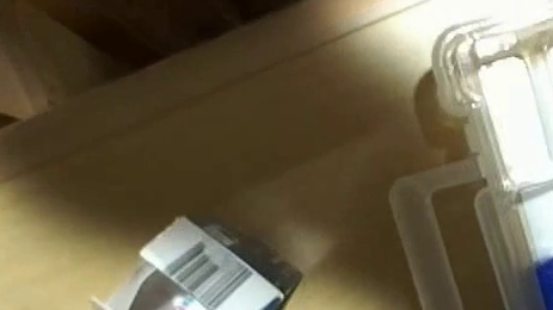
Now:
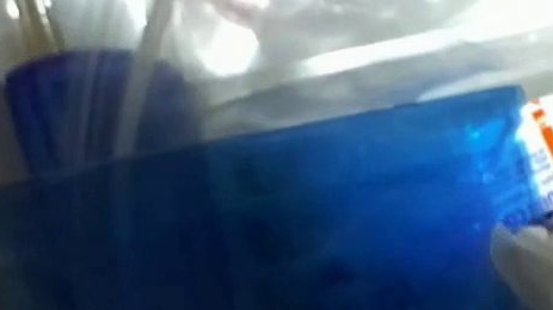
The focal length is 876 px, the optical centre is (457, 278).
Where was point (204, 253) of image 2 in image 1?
out of view
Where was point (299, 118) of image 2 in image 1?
out of view
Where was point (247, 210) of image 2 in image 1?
out of view
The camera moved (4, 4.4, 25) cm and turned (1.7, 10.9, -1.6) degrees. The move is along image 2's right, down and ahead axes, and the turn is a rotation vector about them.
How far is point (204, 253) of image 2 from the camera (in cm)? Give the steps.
Same point in image 1: out of view, so can't triangulate
Depth by eye ≈ 16.0 cm
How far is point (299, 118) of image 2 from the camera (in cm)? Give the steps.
Same point in image 1: out of view, so can't triangulate
Depth by eye ≈ 17.3 cm
